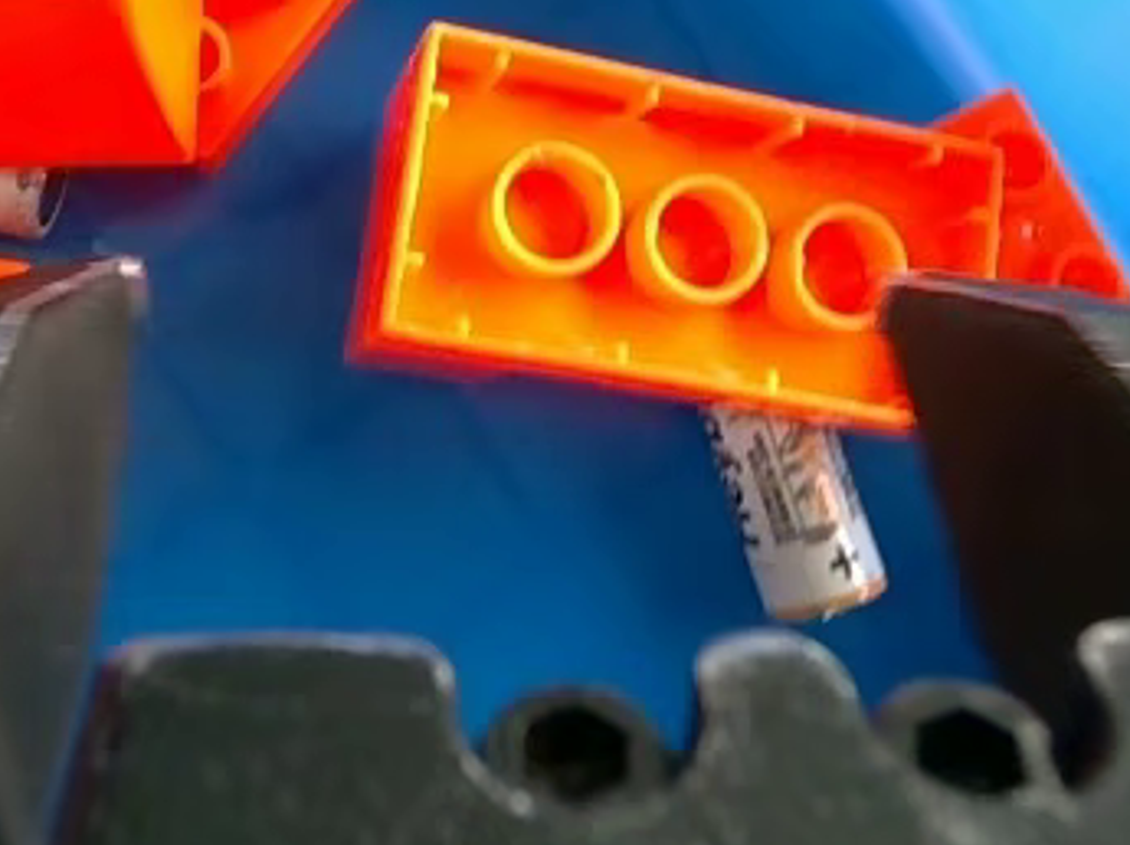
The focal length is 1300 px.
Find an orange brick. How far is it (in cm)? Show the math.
Location: (601, 221)
Endpoints: (659, 392), (705, 87)
Size in the image = √((705 - 659)² + (392 - 87)²) = 308 px
Physical size ≈ 3.2 cm
Depth = focal length · physical size / size in the image = 1300 · 3.2 / 308 = 13.5 cm
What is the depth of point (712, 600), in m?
0.146
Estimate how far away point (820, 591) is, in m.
0.137
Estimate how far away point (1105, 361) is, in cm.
7.5
